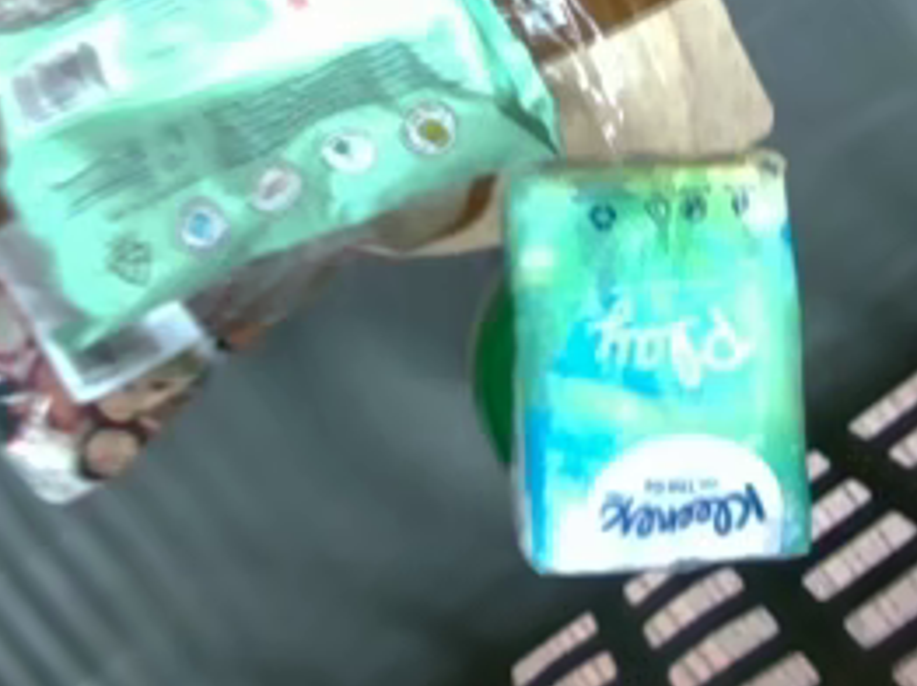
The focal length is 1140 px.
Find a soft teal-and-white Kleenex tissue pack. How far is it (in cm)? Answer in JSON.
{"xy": [652, 257], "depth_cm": 20.2}
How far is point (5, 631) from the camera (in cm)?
32.7
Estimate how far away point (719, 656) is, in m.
0.246
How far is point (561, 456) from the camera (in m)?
0.205
